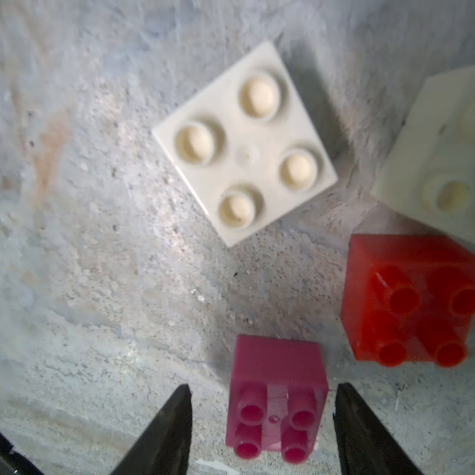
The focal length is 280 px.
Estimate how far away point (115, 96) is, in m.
0.074
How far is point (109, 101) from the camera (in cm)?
7.5
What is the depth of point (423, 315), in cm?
7.6
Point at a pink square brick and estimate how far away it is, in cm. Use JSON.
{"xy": [280, 381], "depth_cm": 8.7}
